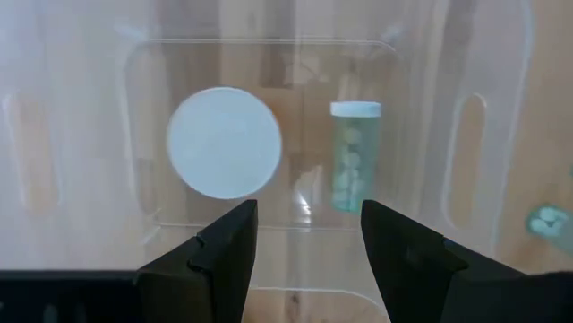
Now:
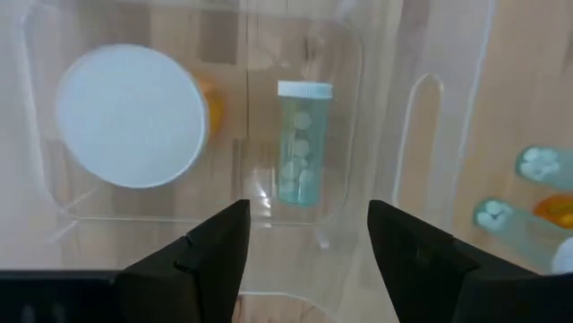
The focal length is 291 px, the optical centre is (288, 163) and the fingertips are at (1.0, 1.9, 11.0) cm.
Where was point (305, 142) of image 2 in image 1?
[355, 155]
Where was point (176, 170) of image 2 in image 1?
[255, 185]
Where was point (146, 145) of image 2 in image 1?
[233, 164]
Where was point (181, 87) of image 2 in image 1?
[260, 117]
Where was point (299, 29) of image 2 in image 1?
[348, 54]
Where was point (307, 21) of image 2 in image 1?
[355, 47]
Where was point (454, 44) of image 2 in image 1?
[496, 61]
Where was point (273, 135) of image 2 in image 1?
[327, 150]
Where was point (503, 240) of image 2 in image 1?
[560, 246]
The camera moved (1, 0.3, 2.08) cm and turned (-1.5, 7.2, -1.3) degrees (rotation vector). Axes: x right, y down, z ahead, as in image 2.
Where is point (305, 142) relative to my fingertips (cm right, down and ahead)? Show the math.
In image 1: (355, 155)
Lens distortion: small
Without the rotation = (355, 155) rotated by (1.5, -7.2, 1.3) degrees = (318, 149)
Shift in x = 318 - 305 = 13 px
Pixels from centre = 318 - 288 = 30 px
Depth = (focal length * move right - pixels from centre * move ahead) / shift = (291 * 1 - 30 * 2.08) / 13 = (291 - 62.4) / 13 = 228.6 / 13 = 17.6 cm
Right of the camera = (x - centre x) * depth / focal length = (305 - 288) * 17.6 / 291 = 1.0 cm
Down from the camera = (y - centre y) * depth / focal length = (142 - 163) * 17.6 / 291 = -1.3 cm
From the fingertips = (right, down, depth) - fingertips = (1.0, -1.3, 17.6) - (1.0, 1.9, 11.0) = (0.0, -3.2, 6.6) cm
Between the fingers? no
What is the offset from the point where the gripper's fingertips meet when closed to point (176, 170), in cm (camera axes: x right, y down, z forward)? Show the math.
In image 1: (255, 185)
Lens distortion: small
Without the rotation = (255, 185) rotated by (1.5, -7.2, 1.3) degrees = (217, 177)
Shift in x = 217 - 176 = 41 px
Pixels from centre = 217 - 288 = -71 px
Depth = (focal length * move right - pixels from centre * move ahead) / shift = (291 * 1 - (-71) * 2.08) / 41 = (291 - (-147.68)) / 41 = 438.68 / 41 = 10.7 cm
Right of the camera = (x - centre x) * depth / focal length = (176 - 288) * 10.7 / 291 = -4.1 cm
Down from the camera = (y - centre y) * depth / focal length = (170 - 163) * 10.7 / 291 = 0.3 cm
From the fingertips = (right, down, depth) - fingertips = (-4.1, 0.3, 10.7) - (1.0, 1.9, 11.0) = (-5.1, -1.6, -0.3) cm
Between the fingers? no
